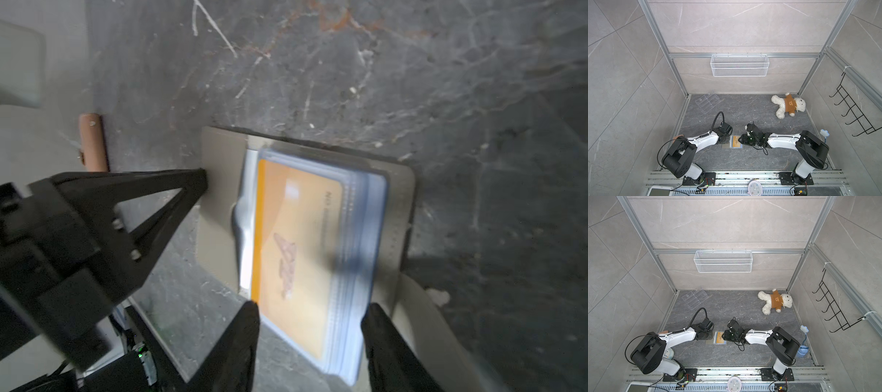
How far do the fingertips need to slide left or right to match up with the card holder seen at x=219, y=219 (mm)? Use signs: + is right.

-75

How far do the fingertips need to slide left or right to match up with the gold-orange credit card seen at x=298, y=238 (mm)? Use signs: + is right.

-9

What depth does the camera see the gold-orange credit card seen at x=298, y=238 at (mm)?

124

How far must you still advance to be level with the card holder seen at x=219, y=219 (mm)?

91

